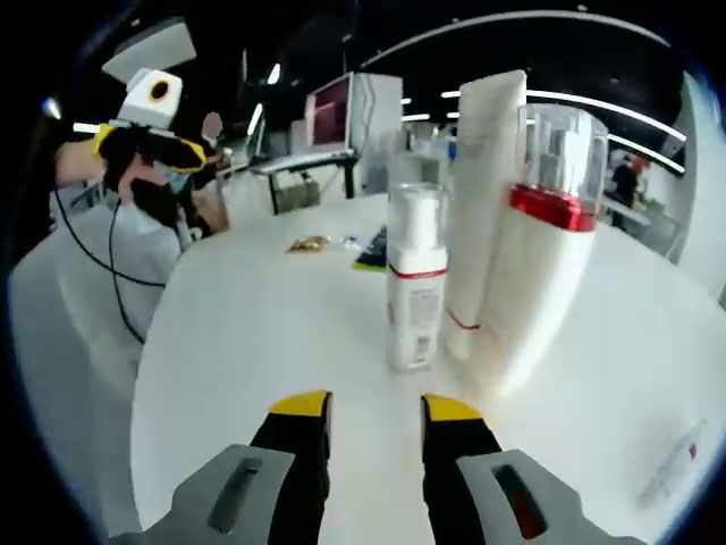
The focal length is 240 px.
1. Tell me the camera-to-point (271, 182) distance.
143.5 cm
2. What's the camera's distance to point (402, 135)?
342.8 cm
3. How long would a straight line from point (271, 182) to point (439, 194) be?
166.3 cm
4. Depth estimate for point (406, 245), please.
11.1 cm
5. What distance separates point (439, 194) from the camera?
10.7 cm
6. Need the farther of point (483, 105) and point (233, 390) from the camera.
point (233, 390)
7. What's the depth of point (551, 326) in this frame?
9.5 cm
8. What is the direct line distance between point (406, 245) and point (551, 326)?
8.4 cm
